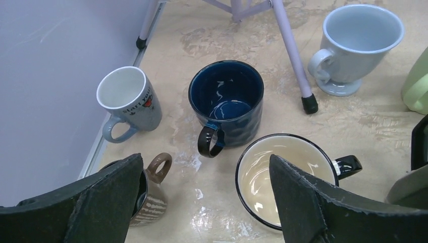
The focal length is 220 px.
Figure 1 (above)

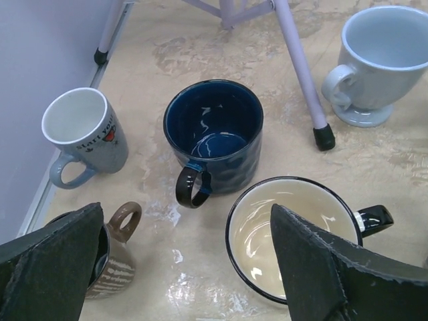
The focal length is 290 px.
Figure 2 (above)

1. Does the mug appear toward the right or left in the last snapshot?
left
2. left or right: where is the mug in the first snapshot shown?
left
